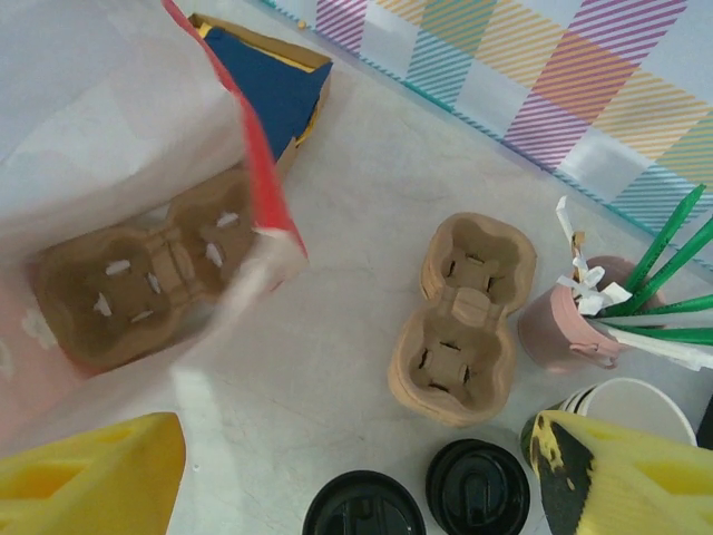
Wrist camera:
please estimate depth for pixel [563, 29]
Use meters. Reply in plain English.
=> The camera sees pixel [563, 29] at a depth of 0.493 meters.
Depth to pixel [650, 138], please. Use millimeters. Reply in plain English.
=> The z-distance from the camera to pixel [650, 138] is 520 millimeters.
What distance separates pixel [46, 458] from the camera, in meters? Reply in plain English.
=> Measured from the camera, pixel [46, 458] is 0.071 meters away.
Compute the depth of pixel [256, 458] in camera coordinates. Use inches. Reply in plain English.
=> The estimated depth of pixel [256, 458] from the camera is 16.6 inches.
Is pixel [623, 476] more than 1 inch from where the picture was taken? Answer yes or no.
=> Yes
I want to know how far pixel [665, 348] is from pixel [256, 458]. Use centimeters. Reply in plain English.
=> The direct distance between pixel [665, 348] and pixel [256, 458] works out to 37.0 centimeters.
